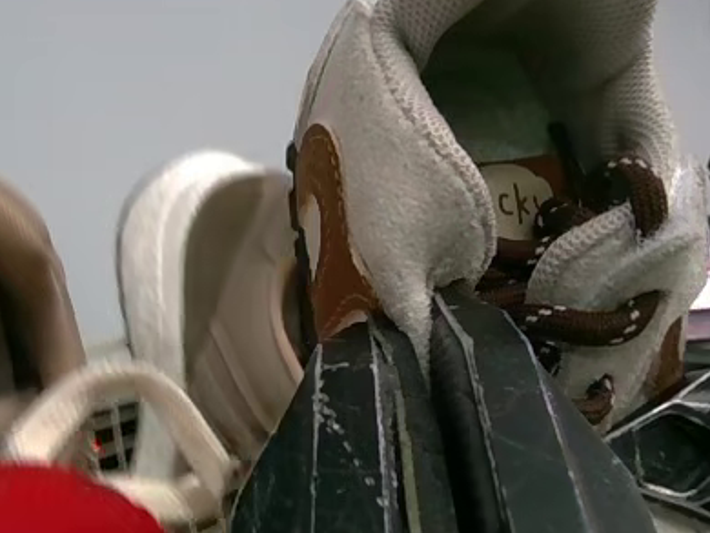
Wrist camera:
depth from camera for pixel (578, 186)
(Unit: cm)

Roughly 11cm.

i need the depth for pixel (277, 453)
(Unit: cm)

6cm from the camera.

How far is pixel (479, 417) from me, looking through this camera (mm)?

It's roughly 65mm from the lens.

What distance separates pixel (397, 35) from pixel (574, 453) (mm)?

58mm

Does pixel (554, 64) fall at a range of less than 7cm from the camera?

No

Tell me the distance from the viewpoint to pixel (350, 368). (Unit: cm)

Roughly 7cm.

